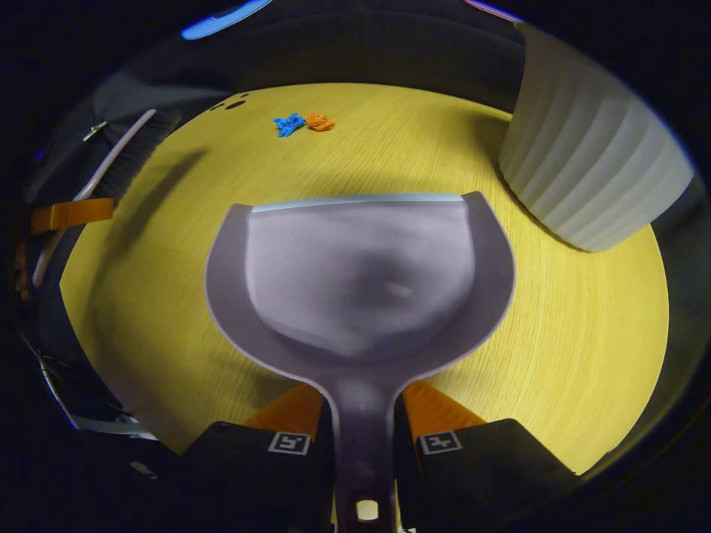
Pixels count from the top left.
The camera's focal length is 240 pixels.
Question: What depth does the camera see the pale lilac dustpan @ [358, 282] at?
Answer: 0.158 meters

Question: What depth does the camera see the scraps @ [287, 123] at?
Answer: 0.259 meters

Question: What depth does the camera see the point at [210, 123] at?
Answer: 0.360 meters

Question: What depth does the camera see the point at [466, 147] at?
Answer: 0.230 meters

